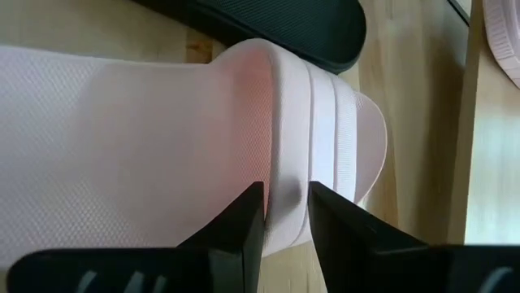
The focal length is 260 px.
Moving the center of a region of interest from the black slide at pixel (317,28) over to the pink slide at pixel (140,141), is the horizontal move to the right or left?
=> left
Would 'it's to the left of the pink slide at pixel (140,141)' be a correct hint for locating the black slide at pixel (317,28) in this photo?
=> no
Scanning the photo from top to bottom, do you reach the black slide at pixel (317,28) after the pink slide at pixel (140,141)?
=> no
